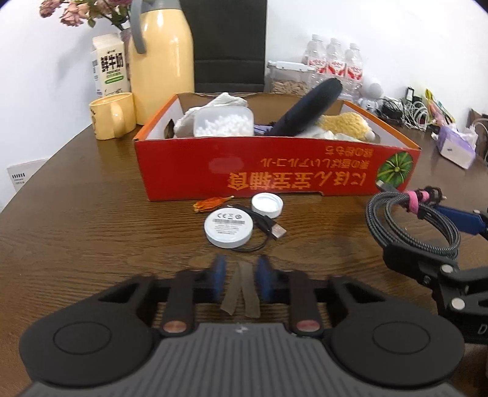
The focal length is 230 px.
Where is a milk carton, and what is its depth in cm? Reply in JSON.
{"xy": [107, 55], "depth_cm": 37.8}
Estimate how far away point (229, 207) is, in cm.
22.1
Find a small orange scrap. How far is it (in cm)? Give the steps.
Position in the image: (207, 204)
Edge pixels: (193, 208), (233, 197)
Span in the image = sqrt((233 - 193)**2 + (208 - 197)**2) = 41 px
True span ~ 4.2 cm
Distance = focal length * true span / span in the image = 230 * 4.2 / 41 = 23.6 cm
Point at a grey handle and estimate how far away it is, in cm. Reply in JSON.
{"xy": [138, 33], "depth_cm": 28.4}
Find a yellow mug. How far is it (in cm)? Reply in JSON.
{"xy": [112, 112], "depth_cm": 33.1}
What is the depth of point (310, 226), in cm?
20.9
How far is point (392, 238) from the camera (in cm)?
12.6
